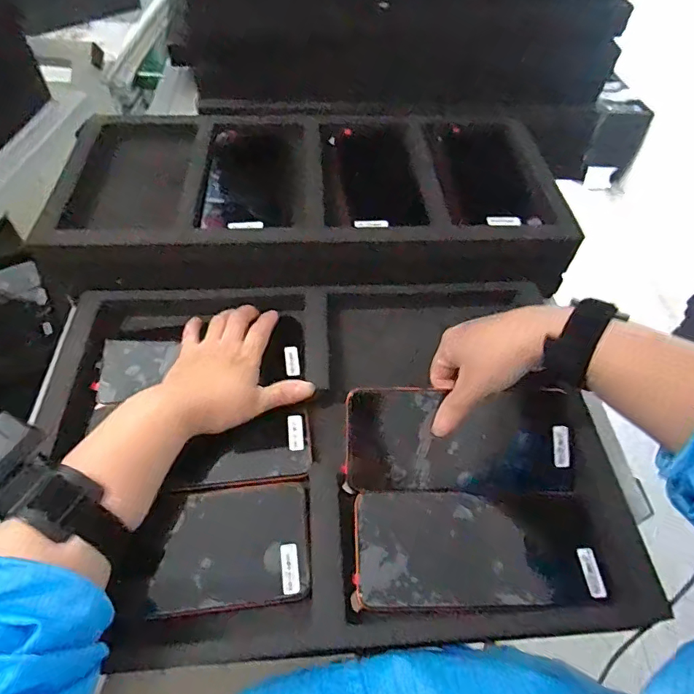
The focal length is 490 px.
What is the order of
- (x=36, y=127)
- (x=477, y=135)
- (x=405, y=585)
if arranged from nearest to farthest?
(x=405, y=585)
(x=477, y=135)
(x=36, y=127)

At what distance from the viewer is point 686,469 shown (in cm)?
26.6

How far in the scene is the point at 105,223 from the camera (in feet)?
1.451

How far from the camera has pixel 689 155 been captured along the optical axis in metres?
2.037

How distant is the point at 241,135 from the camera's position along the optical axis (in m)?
0.531

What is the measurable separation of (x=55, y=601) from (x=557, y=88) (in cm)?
67.9

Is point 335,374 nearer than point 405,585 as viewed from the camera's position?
No

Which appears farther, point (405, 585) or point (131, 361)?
point (131, 361)

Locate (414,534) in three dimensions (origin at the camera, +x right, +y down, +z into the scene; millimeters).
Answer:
(47, 132, 341)

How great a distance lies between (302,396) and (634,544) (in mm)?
260

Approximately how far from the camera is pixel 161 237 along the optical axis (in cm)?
43.9

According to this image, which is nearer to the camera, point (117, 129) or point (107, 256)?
point (107, 256)

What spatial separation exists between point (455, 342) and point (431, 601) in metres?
0.174

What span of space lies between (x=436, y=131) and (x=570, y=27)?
0.607 feet

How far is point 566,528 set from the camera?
0.355 m

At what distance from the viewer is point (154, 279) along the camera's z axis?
1.464 ft

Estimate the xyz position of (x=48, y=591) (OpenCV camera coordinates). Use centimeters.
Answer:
(-15.3, 12.5, 24.9)

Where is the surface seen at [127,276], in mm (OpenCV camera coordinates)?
(-199, -64, 441)

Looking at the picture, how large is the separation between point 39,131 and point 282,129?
0.419 metres

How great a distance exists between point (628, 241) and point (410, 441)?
88.68 inches

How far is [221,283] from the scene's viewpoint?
1.491ft

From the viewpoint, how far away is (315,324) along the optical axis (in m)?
0.445

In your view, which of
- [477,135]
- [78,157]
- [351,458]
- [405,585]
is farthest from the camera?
[477,135]
